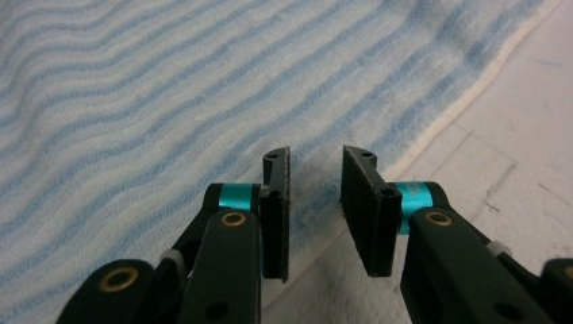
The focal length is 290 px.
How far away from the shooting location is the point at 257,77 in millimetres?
139

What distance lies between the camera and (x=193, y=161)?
0.391 feet

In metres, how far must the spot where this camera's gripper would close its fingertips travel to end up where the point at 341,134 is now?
0.03

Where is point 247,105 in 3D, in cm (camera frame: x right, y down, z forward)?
(-1.7, -2.5, 13.2)

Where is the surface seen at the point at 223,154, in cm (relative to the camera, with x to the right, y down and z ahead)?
(-2.5, -0.3, 12.0)

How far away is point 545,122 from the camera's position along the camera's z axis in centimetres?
12.4

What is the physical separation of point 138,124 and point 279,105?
2.46 inches

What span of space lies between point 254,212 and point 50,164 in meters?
0.10

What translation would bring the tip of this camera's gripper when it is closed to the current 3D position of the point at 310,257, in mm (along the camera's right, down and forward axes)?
(-1, 26, -12)

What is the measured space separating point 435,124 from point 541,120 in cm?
4.5

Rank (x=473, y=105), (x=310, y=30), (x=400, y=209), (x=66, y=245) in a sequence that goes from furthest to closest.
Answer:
(x=310, y=30)
(x=473, y=105)
(x=66, y=245)
(x=400, y=209)

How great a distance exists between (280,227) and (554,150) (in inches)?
4.70

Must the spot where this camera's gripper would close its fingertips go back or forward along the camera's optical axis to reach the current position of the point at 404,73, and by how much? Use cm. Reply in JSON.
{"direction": "forward", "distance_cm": 2.7}

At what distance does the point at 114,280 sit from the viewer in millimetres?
55

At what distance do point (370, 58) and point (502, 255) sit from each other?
0.11 m

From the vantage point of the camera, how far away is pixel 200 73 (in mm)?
143

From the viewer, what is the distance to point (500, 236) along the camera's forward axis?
101 millimetres

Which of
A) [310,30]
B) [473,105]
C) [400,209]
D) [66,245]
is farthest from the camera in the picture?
[310,30]

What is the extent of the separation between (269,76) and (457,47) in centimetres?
9.7

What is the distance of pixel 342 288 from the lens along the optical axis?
9.5 cm

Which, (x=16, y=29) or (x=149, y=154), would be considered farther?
(x=16, y=29)

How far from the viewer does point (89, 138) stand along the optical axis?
127mm

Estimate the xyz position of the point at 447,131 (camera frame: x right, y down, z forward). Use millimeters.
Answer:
(69, -13, 124)

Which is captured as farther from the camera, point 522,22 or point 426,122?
point 522,22

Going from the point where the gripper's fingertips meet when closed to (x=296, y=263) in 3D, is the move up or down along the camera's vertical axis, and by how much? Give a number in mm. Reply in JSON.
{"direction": "down", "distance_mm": 28}

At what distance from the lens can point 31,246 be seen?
0.11 metres

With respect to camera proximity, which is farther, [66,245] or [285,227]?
[66,245]
